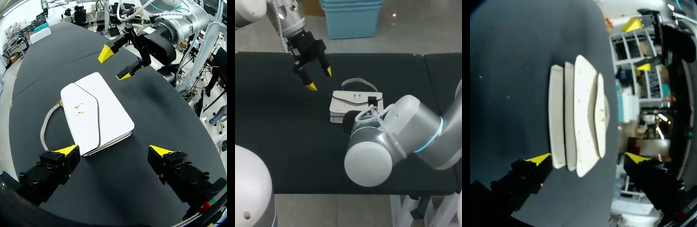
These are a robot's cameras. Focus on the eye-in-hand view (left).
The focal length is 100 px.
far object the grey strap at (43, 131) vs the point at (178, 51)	point at (178, 51)
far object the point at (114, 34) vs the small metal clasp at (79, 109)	point at (114, 34)
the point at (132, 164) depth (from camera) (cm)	22.3
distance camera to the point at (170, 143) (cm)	24.6
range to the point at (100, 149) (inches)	8.6
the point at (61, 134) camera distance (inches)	10.0
